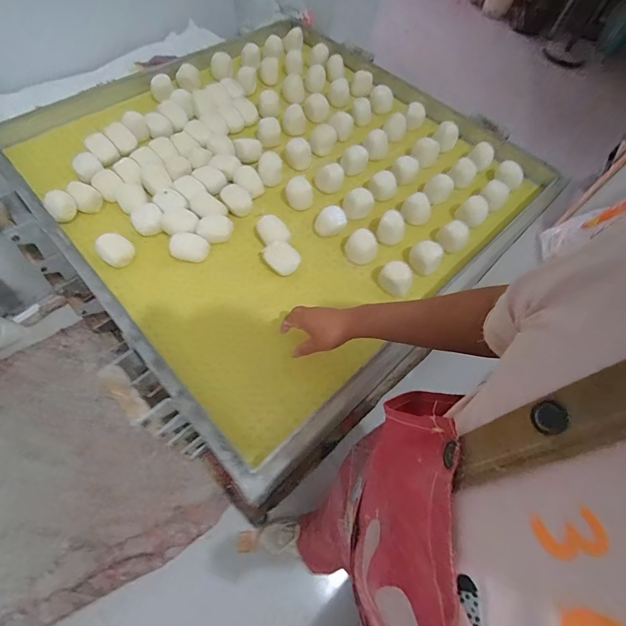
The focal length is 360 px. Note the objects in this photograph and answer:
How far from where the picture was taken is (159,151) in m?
0.825

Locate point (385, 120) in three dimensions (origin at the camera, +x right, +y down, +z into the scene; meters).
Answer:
(0.214, -0.582, 1.079)

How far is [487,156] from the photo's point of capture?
89.4 centimetres

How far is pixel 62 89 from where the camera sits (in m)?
1.385

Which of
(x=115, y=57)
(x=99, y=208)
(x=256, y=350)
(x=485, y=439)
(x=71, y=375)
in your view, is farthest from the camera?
(x=115, y=57)

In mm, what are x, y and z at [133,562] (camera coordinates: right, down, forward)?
(-562, 774, 1133)

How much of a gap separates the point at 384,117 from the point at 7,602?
5.932ft

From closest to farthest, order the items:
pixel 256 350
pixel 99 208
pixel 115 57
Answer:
pixel 256 350 < pixel 99 208 < pixel 115 57

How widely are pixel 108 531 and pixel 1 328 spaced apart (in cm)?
89.3

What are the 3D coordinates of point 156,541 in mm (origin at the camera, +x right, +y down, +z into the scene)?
(-510, 734, 1179)

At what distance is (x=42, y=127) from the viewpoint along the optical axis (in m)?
1.004

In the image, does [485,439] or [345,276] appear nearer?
[485,439]

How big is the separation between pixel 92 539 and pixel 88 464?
23.3 centimetres

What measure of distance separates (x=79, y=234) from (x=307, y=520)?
3.237ft

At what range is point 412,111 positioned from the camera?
977 millimetres

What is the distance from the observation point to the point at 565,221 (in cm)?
169.3

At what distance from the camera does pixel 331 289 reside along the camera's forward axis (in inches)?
29.24

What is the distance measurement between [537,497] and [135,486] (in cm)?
137.1

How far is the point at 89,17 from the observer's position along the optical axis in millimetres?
1422

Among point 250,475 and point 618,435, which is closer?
point 618,435

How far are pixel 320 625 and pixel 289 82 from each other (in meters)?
1.822

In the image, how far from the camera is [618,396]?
193 millimetres

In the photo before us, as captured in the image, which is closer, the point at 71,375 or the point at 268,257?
the point at 268,257
